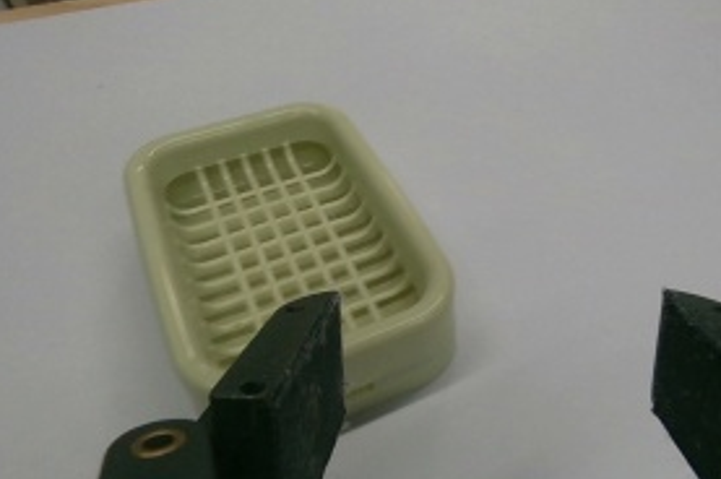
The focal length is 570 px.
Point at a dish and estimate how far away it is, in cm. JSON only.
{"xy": [282, 248], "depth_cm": 19.8}
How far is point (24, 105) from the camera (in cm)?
27.5
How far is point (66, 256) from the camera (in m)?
0.21
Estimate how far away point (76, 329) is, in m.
0.20
